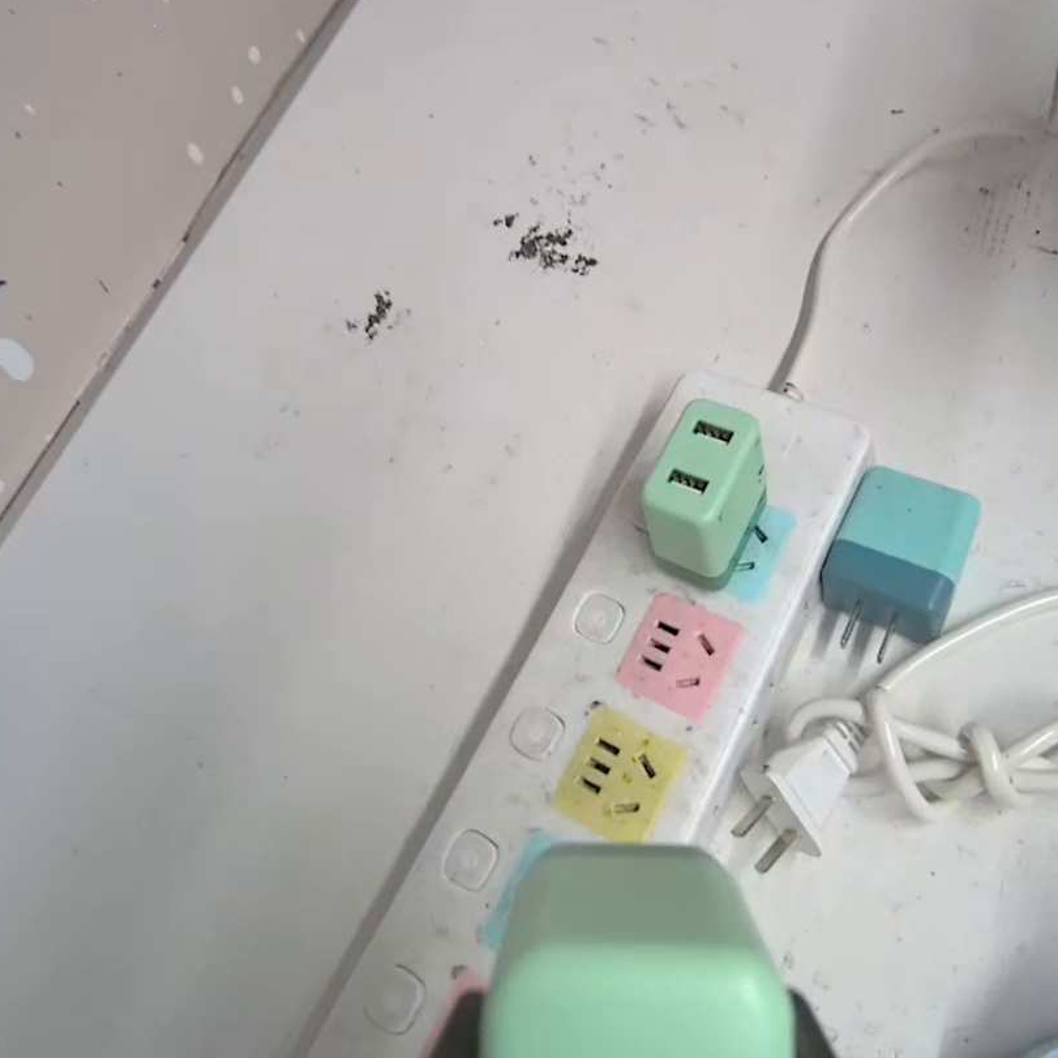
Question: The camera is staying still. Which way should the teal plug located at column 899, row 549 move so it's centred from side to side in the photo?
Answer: left

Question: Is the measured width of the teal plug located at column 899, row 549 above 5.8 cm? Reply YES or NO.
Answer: NO

